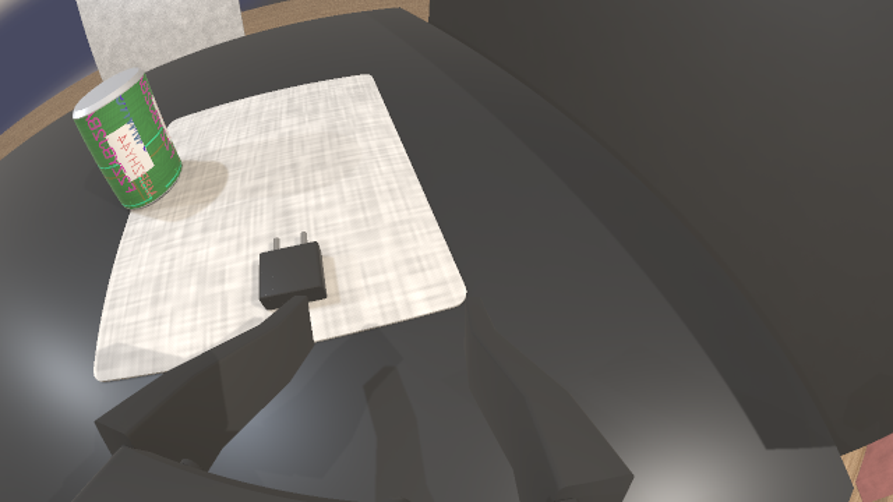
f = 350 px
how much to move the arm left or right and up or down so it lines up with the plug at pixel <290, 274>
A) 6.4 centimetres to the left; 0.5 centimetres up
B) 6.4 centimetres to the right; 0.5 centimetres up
A
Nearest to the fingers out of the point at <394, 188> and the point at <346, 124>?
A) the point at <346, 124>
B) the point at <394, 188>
B
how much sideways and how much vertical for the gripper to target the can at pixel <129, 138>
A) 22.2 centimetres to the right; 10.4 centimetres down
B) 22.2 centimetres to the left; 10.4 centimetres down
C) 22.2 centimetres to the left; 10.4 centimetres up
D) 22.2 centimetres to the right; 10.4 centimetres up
C
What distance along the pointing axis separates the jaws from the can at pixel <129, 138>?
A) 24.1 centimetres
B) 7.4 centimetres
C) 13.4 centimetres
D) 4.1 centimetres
B
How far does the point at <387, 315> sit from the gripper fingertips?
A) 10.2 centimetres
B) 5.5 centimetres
B
